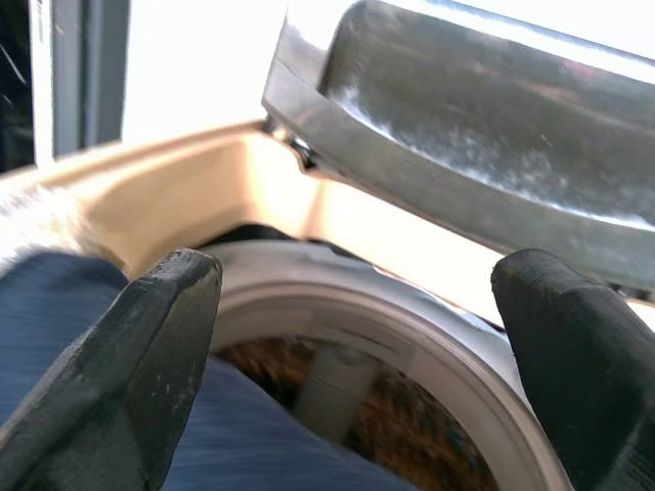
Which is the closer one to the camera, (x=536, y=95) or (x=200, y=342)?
(x=200, y=342)

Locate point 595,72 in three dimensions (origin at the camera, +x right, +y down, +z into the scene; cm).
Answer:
(19.7, -12.3, 30.9)

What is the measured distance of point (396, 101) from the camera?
357mm

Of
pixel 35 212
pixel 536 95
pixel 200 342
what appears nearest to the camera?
pixel 200 342

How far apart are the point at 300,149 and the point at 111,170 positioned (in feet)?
0.56

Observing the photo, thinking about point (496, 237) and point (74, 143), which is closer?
point (496, 237)

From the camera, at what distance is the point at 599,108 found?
31.1 cm

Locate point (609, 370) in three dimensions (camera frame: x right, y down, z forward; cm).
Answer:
(4.2, 2.0, 6.2)

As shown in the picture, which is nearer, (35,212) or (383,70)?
(35,212)

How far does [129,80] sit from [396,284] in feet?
1.70

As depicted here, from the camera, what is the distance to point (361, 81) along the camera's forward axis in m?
0.36

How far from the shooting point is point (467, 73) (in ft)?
1.11

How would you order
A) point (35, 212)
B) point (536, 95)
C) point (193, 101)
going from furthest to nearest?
point (193, 101), point (536, 95), point (35, 212)

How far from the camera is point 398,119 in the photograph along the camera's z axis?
35.8 centimetres

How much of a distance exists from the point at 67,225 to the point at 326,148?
0.22 m

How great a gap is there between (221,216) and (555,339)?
14.17 inches

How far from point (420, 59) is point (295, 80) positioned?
112 millimetres

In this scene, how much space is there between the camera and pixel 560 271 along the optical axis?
85mm

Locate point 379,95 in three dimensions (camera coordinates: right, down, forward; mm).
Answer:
(43, -123, 359)

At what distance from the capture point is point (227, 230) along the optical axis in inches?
16.52

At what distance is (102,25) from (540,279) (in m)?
0.72

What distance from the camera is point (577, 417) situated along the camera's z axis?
0.07m

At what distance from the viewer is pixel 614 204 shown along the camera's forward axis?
12.47 inches
